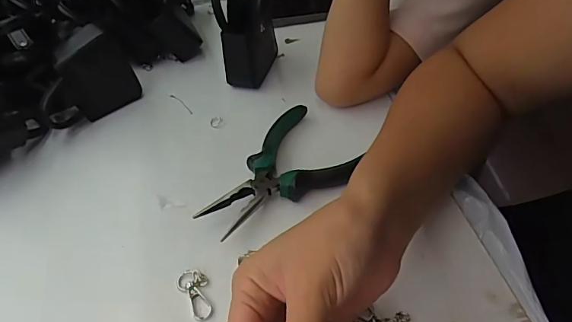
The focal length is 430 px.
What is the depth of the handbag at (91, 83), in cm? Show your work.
Edge pixels: (41, 113), (132, 67)
True size ≈ 9.8 cm
Size in the image = √((132 − 41)² + (113 − 67)²) = 102 px
Distance from the camera = focal length × true size ÷ size in the image = 430 × 9.8 ÷ 102 = 41.3 cm
